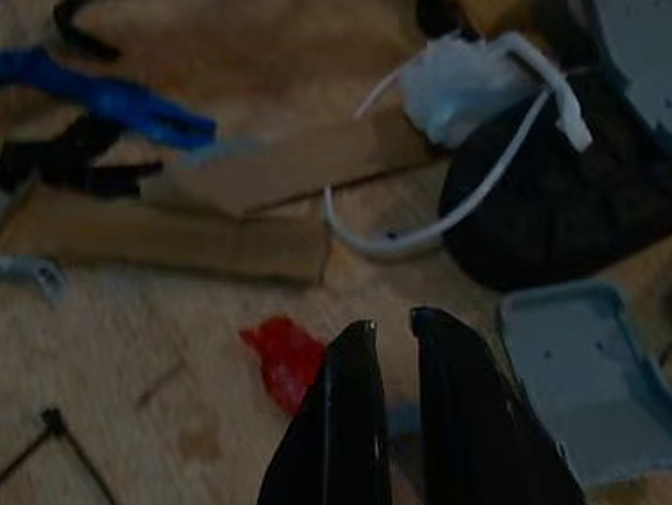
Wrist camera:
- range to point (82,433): 27cm
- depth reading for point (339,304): 29cm
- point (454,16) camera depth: 38cm
